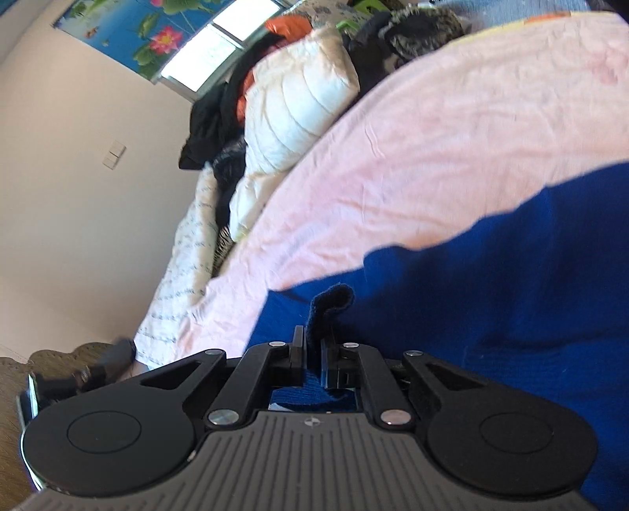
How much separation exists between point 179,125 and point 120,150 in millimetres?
456

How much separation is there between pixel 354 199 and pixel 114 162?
1.978m

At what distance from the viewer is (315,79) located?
17.91 inches

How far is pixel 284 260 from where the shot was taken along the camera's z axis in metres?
0.402

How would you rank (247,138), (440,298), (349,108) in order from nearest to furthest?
(440,298) < (349,108) < (247,138)

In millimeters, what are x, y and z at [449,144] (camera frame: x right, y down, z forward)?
(137, -119, 251)

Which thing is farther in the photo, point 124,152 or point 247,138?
point 124,152

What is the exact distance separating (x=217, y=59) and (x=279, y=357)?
230.4 cm

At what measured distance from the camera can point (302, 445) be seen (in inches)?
1.93

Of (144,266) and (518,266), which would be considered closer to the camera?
(518,266)

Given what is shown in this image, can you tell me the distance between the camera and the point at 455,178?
23.0cm

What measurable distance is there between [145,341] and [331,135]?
84.5 cm

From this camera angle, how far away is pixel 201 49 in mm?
1586

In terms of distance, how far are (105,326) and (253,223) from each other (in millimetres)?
1978

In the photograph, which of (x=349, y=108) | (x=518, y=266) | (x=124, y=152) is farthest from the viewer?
(x=124, y=152)

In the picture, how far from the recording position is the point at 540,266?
0.434ft

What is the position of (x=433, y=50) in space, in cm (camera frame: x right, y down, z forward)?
(20.6, -36.5, 37.0)

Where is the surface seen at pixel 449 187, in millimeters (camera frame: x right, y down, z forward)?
(121, -67, 231)

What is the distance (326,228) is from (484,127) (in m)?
0.214

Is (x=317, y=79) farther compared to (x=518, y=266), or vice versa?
(x=317, y=79)

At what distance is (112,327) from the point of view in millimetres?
1857

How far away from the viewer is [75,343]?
67.42 inches

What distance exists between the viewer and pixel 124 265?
1808 millimetres
